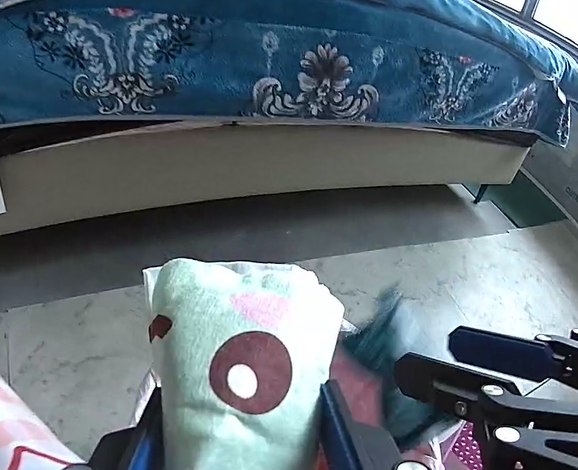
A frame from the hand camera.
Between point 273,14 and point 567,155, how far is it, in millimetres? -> ~1520 millimetres
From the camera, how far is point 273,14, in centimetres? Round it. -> ~50 centimetres
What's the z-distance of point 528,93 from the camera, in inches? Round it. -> ~32 inches
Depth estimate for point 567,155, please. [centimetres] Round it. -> ~143 centimetres
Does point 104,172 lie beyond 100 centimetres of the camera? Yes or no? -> no
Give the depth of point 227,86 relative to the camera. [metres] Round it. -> ~0.54 metres
